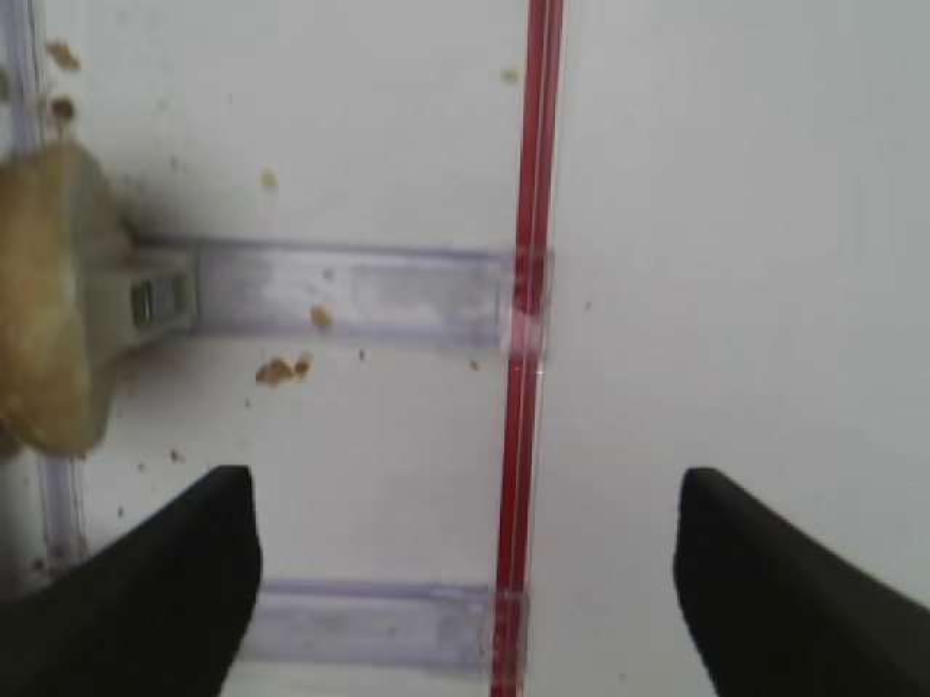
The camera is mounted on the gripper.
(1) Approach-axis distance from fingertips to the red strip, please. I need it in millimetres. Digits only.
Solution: 137
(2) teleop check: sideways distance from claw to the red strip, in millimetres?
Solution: right by 24
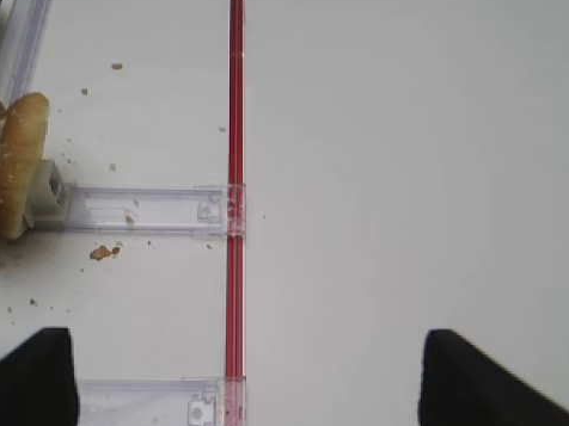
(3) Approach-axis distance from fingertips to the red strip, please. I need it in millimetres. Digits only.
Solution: 208
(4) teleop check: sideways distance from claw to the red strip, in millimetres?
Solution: left by 8
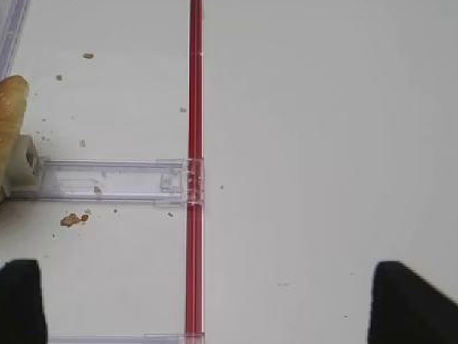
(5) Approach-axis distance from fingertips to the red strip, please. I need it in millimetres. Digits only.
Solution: 212
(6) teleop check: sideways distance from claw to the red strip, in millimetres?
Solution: left by 8
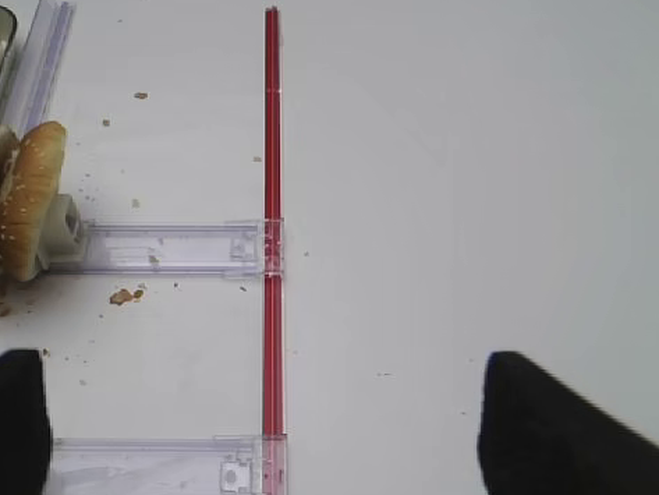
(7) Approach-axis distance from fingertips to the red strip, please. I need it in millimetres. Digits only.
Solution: 186
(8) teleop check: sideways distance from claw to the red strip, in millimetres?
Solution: right by 5
